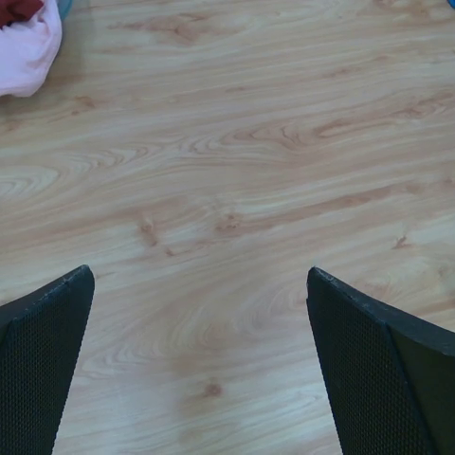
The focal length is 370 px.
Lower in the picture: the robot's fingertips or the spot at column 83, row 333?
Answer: the spot at column 83, row 333
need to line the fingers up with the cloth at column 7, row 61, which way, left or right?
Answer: left
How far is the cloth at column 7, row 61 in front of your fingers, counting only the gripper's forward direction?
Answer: 0.273 m
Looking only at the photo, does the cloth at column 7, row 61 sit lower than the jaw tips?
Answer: no
